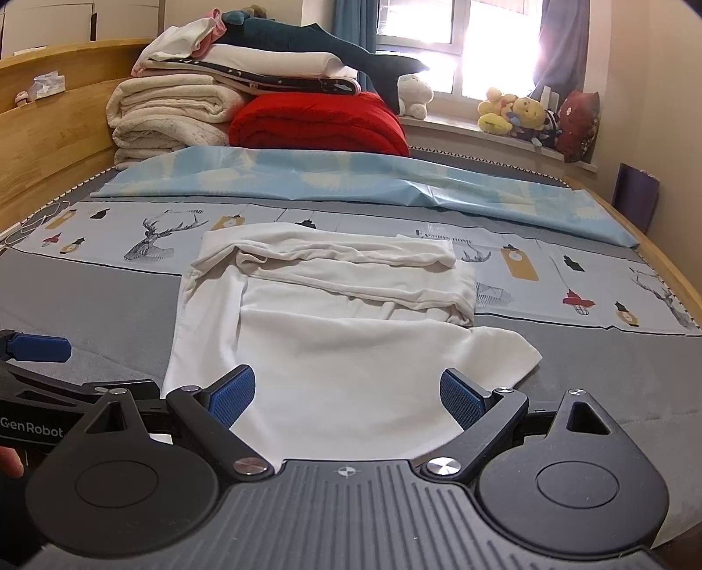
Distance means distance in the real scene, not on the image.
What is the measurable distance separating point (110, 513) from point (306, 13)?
1740mm

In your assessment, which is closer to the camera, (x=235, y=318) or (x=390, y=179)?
(x=235, y=318)

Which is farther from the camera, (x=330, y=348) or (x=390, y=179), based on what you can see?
(x=390, y=179)

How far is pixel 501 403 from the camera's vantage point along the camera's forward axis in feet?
0.274

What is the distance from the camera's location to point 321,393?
0.341m

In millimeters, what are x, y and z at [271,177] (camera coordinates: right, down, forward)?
(-214, -328, 872)

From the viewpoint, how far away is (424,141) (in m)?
1.358

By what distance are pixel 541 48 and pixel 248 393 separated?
93.97 inches

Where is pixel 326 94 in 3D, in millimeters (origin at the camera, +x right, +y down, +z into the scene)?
(-69, -653, 930)

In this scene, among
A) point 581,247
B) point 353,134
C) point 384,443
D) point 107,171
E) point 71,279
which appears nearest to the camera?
point 384,443

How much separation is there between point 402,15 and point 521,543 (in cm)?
259.4

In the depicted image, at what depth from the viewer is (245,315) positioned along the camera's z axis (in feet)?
1.393

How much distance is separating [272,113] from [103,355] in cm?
83.5

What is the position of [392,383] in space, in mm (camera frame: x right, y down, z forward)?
(49, 98, 349)

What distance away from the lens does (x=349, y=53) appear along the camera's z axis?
36.77 inches

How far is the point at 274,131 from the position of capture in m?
0.921

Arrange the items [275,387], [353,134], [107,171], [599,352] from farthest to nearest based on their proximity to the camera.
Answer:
[107,171] → [353,134] → [599,352] → [275,387]

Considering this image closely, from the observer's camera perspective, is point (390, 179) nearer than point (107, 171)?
Yes

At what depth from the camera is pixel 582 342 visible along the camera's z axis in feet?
1.398

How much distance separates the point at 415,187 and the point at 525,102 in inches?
40.74

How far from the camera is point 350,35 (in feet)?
5.023

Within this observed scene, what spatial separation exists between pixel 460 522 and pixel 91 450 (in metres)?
0.076

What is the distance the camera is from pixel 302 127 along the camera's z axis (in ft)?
2.967
